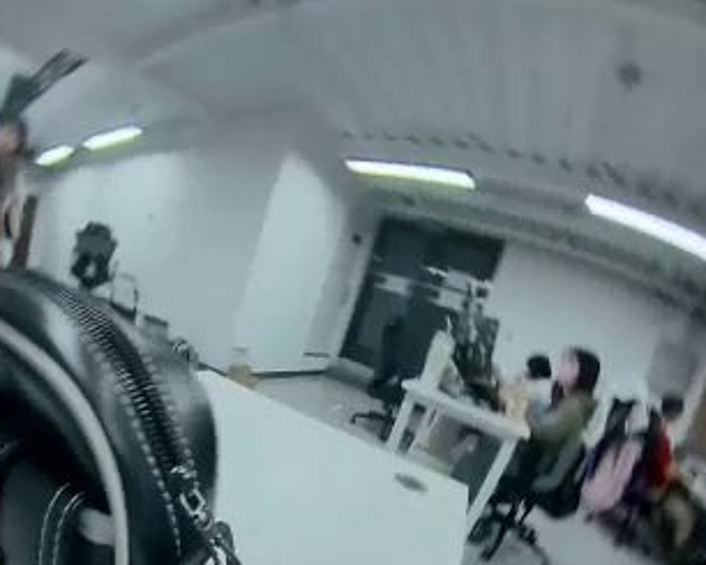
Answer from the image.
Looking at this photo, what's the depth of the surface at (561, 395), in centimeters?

178.1 cm

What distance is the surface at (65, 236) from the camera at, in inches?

187.0 in

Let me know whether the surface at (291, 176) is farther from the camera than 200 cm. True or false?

true

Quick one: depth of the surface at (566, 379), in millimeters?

1762 mm

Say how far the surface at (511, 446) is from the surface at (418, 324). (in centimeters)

326.9 cm

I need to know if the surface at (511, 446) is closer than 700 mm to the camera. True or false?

false

